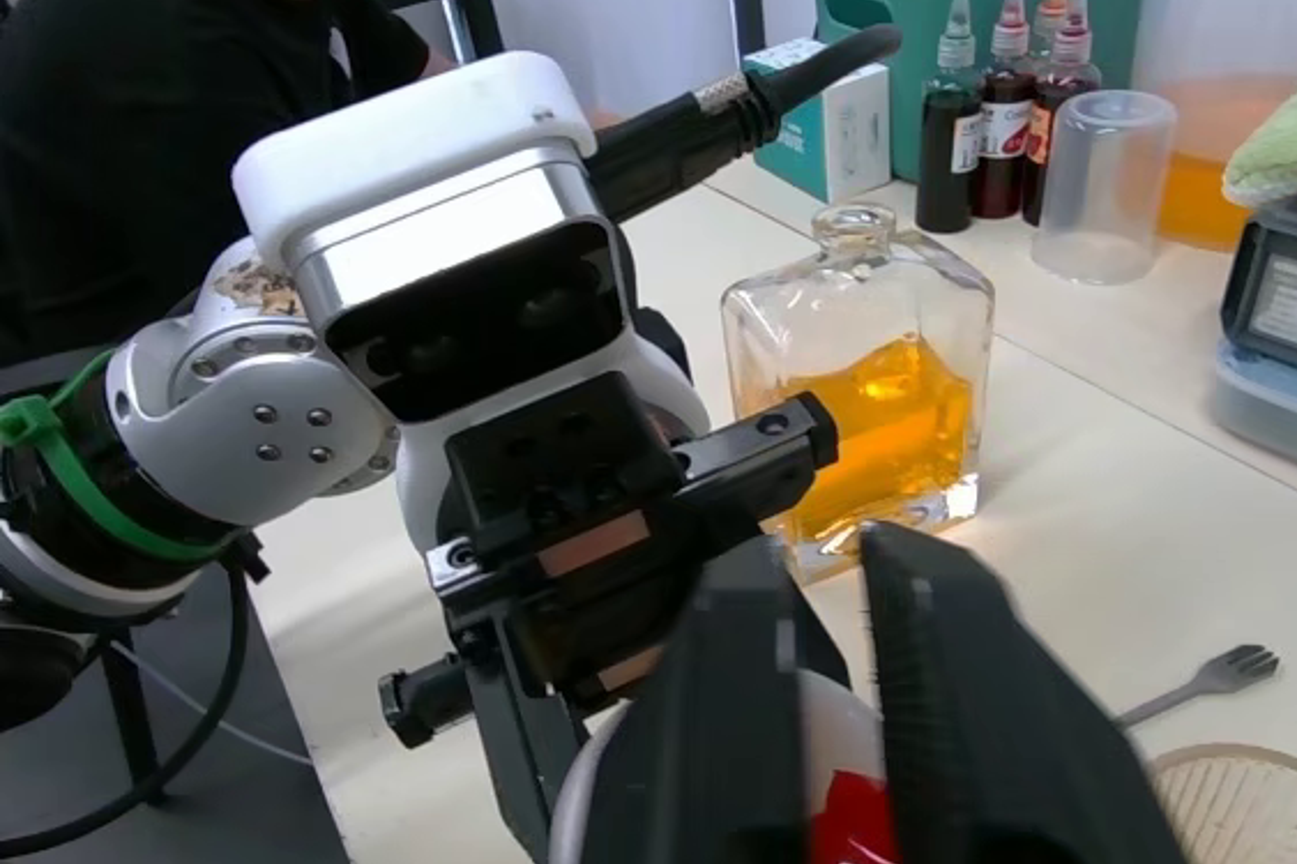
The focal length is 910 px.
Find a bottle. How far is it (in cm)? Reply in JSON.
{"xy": [950, 109], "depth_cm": 54.5}
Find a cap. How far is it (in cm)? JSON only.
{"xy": [959, 49], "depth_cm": 53.3}
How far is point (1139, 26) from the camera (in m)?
0.532
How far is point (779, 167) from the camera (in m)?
0.666
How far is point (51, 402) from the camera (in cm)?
21.5
